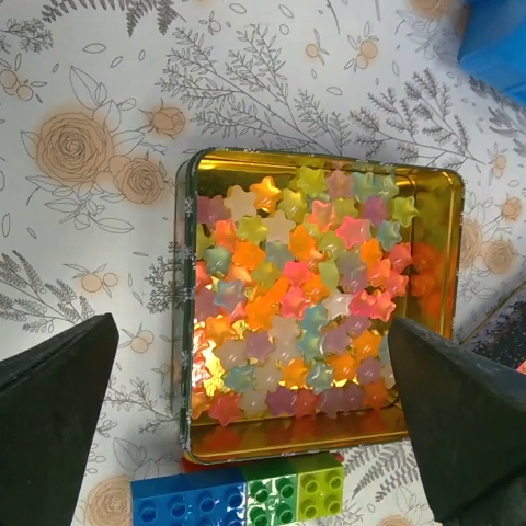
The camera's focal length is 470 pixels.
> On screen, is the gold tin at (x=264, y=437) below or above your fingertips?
Below.
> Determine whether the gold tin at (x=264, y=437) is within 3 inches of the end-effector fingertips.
No.
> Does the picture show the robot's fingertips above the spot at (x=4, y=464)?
Yes.
